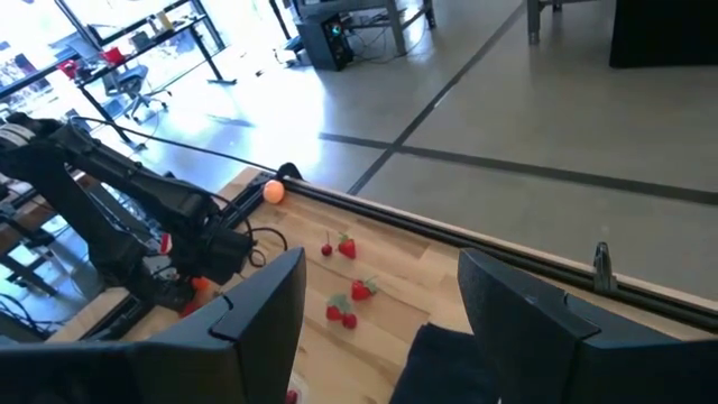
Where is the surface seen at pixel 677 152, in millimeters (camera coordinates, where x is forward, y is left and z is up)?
(1716, -1515, 226)

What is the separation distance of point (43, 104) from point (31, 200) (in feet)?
10.509

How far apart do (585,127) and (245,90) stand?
3665 millimetres

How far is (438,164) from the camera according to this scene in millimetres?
2220

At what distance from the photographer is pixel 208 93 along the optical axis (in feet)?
15.752

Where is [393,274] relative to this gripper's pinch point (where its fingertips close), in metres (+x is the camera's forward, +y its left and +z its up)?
(0.520, -0.051, -0.109)

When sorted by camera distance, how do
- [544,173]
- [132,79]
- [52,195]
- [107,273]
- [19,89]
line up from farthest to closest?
[132,79] → [19,89] → [544,173] → [107,273] → [52,195]

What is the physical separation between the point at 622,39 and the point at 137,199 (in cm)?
272.5

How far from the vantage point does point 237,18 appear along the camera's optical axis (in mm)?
4998

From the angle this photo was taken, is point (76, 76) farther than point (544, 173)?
Yes

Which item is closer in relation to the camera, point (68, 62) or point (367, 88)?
point (367, 88)

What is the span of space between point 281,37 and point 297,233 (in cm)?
484.9

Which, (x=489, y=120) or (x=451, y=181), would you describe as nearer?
(x=451, y=181)

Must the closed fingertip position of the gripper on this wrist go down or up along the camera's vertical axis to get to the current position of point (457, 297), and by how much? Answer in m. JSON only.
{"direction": "down", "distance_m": 0.131}

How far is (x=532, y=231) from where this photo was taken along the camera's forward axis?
1.655m

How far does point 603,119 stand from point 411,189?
3.755 ft

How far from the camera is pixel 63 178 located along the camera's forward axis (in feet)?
1.888

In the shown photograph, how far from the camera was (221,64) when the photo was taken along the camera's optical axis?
5173 millimetres

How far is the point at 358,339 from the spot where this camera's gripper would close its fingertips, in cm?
49.3

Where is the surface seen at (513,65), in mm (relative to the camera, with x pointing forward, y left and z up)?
(2772, -1187, 1022)

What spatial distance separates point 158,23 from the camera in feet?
13.711

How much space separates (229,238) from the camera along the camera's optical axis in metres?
0.599

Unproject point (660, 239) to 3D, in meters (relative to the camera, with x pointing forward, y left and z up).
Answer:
(1.434, -1.200, -0.158)

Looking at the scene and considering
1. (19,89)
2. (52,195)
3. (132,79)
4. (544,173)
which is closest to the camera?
(52,195)

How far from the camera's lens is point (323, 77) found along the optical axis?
12.571 feet

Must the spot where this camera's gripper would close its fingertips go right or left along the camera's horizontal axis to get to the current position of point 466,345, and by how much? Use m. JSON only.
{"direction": "right", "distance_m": 0.135}

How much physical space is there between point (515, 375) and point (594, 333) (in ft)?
0.081
